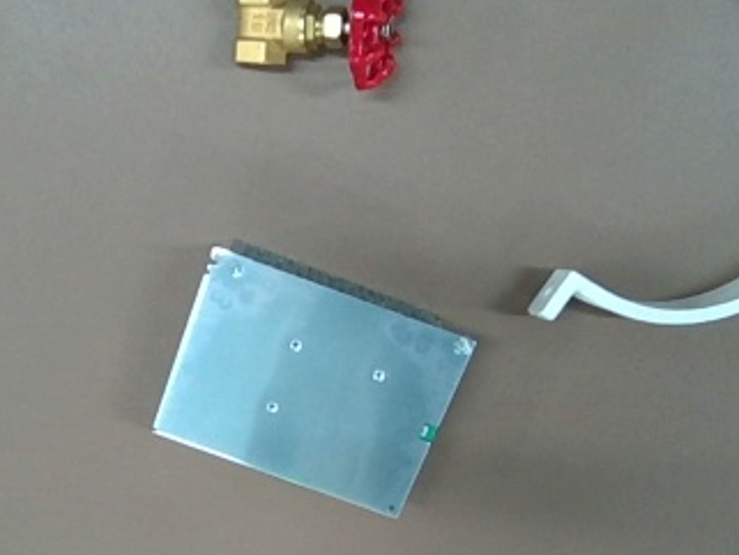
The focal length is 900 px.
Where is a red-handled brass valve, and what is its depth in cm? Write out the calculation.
Pixel: (282, 24)
Endpoints: (239, 21), (395, 27)
Size in pixels = √((395 - 239)² + (27 - 21)²) = 156 px
True size ≈ 6.9 cm
Depth = focal length × true size / size in pixels = 900 × 6.9 / 156 = 39.8 cm
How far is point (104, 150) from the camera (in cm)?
43.8
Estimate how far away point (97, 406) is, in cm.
47.9
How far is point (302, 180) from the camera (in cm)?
43.5
